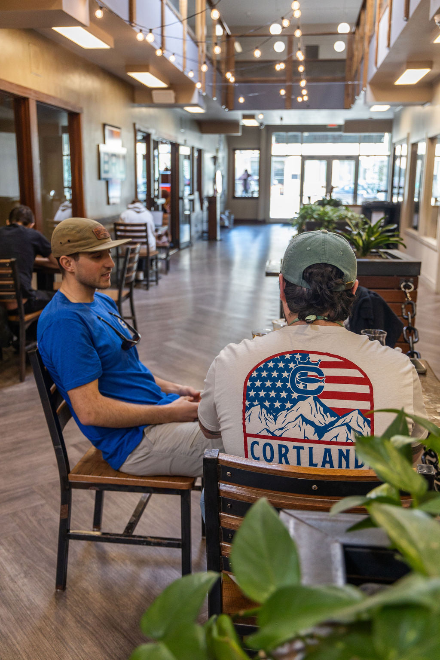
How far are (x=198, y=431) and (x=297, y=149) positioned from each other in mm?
20222

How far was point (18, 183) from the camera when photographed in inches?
245

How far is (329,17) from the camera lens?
15.6 meters

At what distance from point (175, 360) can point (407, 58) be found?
207 inches

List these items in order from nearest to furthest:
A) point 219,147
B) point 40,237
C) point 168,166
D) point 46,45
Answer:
point 40,237 → point 46,45 → point 168,166 → point 219,147

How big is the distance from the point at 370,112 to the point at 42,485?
13573mm

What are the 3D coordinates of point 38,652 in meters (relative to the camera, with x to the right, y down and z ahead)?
(-0.58, 1.03, 1.84)

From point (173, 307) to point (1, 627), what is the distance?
5427 millimetres

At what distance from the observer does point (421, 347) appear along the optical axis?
18.0 ft

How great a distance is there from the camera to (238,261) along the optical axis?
11352 millimetres

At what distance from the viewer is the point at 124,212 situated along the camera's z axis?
877 cm

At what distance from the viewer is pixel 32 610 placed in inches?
79.7

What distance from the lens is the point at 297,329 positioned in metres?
1.41

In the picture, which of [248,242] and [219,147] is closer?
[248,242]

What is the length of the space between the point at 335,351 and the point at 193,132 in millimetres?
14497

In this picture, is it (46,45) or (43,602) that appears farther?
(46,45)

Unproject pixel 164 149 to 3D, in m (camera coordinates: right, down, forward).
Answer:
(-1.21, -3.94, 12.56)

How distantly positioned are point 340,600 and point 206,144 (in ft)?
56.9

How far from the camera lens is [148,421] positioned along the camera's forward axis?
6.69 ft

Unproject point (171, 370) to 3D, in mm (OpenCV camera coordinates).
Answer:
(-389, 327, 4633)

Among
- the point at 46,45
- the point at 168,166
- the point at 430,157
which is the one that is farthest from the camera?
the point at 168,166

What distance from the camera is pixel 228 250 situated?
43.5ft

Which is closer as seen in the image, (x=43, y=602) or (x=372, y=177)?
(x=43, y=602)
